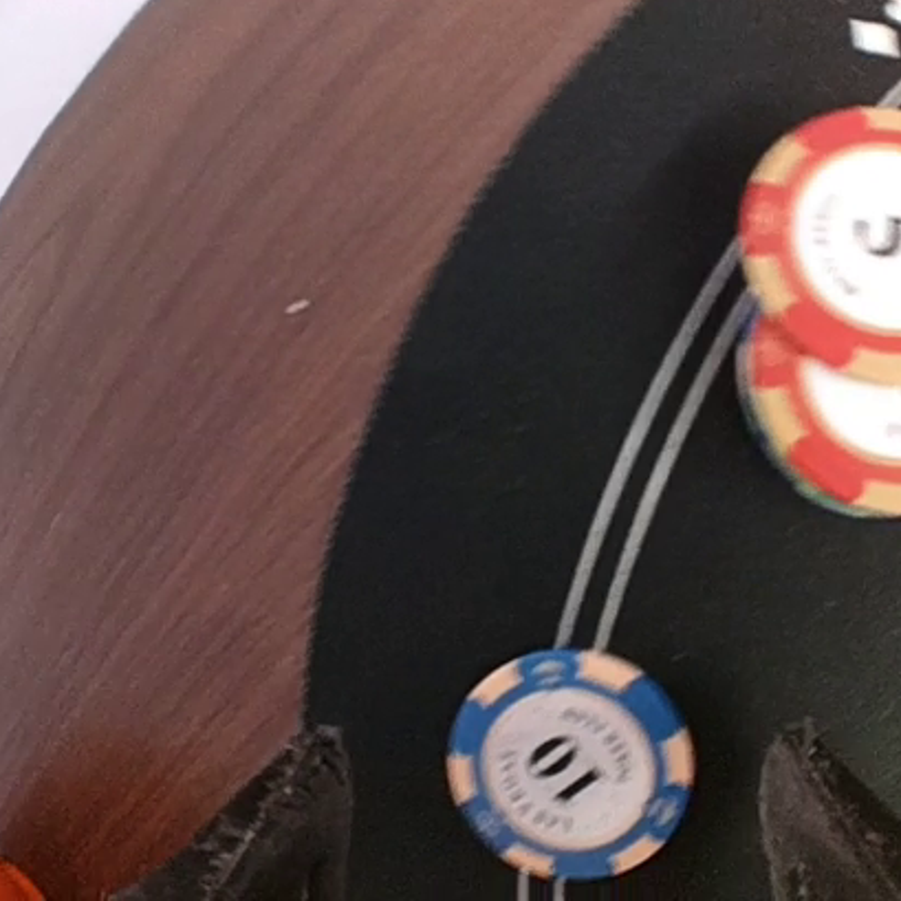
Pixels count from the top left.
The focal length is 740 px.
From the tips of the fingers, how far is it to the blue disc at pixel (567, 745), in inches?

0.7 in

